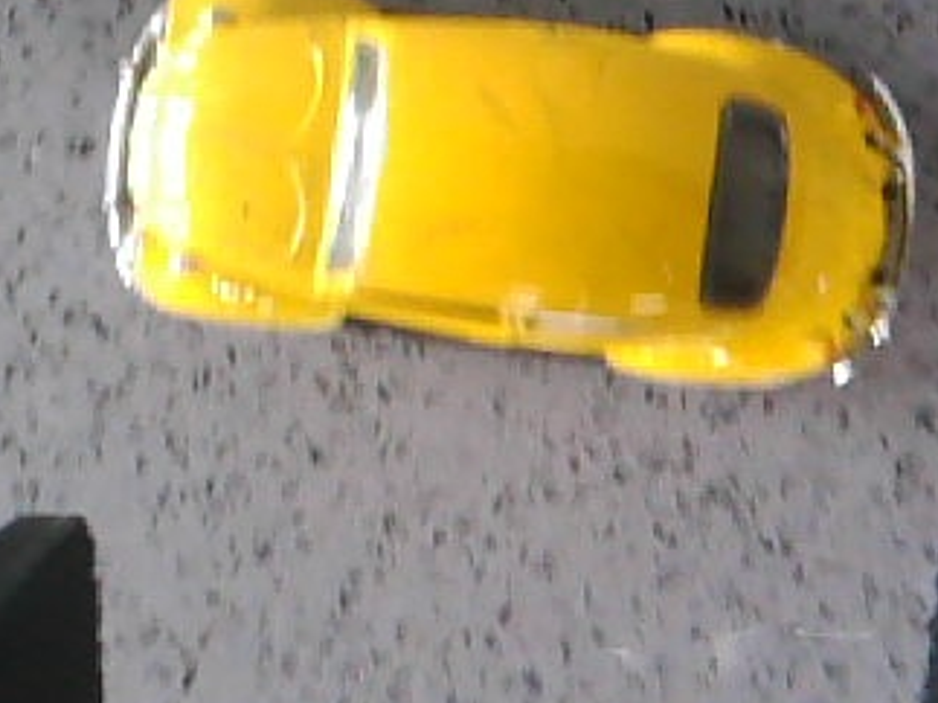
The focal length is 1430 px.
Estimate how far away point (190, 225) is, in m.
0.190
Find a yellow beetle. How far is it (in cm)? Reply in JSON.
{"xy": [666, 201], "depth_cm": 17.4}
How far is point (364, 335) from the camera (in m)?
0.213
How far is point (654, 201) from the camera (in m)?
0.174
